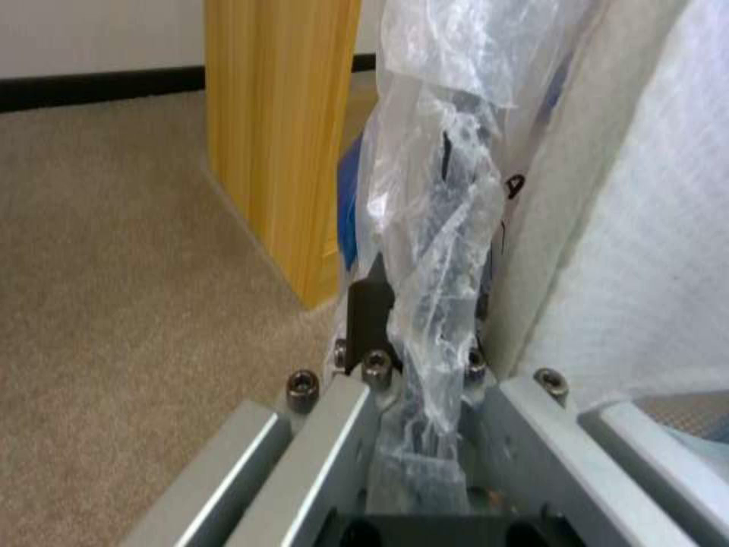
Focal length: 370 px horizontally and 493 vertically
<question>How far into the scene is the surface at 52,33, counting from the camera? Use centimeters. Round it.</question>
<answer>72cm</answer>
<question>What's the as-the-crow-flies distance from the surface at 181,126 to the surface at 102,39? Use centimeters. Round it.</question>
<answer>19cm</answer>
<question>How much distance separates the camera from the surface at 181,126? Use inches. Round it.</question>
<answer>34in</answer>
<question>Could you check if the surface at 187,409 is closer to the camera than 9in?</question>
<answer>No</answer>
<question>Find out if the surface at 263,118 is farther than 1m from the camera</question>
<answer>No</answer>
